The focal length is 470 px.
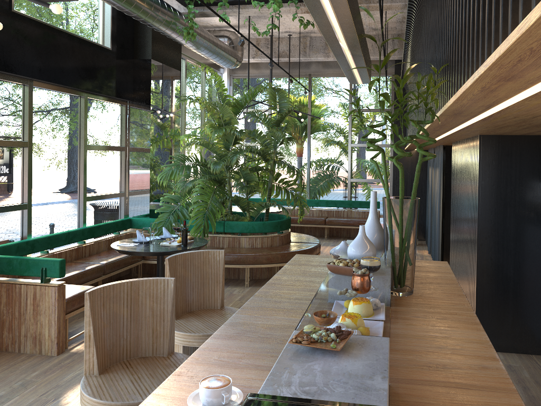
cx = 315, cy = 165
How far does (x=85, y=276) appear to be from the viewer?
533cm

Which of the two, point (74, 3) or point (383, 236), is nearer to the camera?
point (383, 236)

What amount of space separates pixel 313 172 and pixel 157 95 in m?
4.62

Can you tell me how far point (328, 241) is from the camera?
10.2 metres

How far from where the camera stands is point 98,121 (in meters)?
6.63

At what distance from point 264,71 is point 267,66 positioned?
4.6 inches

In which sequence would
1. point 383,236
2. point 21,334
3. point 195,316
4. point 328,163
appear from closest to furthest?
point 383,236 < point 195,316 < point 21,334 < point 328,163

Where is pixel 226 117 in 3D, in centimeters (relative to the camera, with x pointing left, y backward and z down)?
(141, -748, -77)

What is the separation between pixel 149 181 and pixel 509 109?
6072 mm

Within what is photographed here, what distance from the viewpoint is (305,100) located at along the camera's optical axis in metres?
11.1

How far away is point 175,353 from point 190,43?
18.4ft

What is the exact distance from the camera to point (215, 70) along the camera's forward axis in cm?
1070

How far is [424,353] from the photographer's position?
1752 mm

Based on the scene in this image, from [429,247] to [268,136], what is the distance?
3824 millimetres

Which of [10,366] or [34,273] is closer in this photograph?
[10,366]

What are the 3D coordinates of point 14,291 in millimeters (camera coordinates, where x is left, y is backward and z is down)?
(2693, -4203, 1124)

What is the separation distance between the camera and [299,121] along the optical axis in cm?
1115

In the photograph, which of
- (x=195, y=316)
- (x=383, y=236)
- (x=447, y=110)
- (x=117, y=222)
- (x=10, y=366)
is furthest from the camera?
(x=117, y=222)

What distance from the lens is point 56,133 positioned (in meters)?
5.81

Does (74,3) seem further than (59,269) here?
Yes

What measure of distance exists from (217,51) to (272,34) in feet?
3.59

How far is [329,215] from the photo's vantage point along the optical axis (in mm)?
10862

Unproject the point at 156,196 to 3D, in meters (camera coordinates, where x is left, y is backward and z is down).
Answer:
(2.51, -7.42, 0.50)
